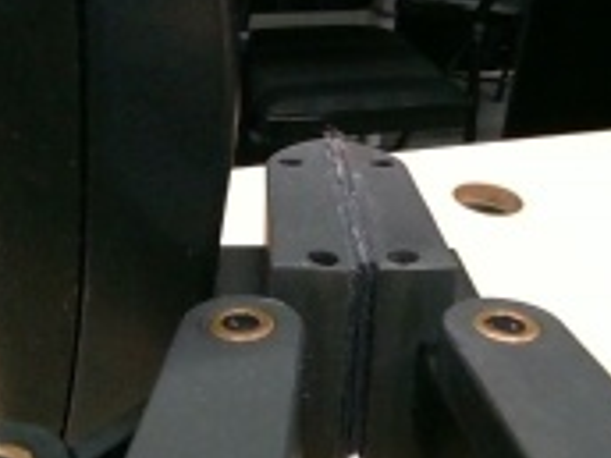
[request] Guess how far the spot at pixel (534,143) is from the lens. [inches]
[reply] 25.4
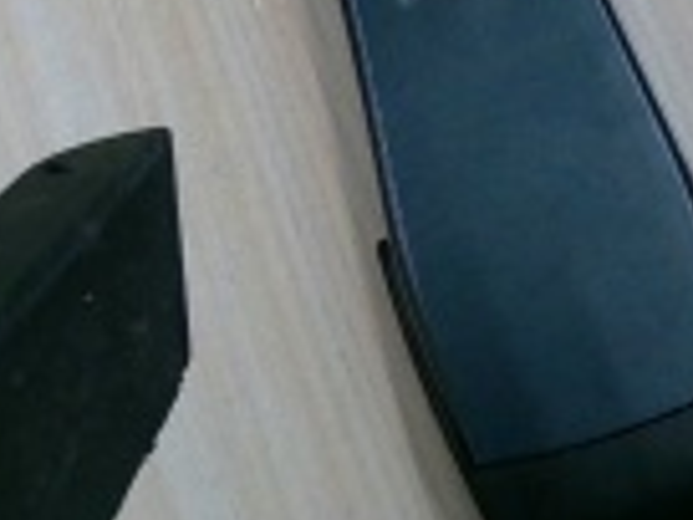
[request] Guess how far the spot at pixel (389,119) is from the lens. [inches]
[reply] 6.8
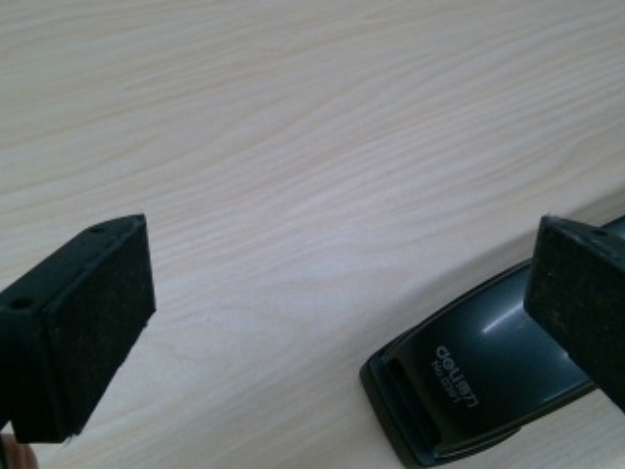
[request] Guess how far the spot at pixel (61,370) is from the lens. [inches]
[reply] 2.6
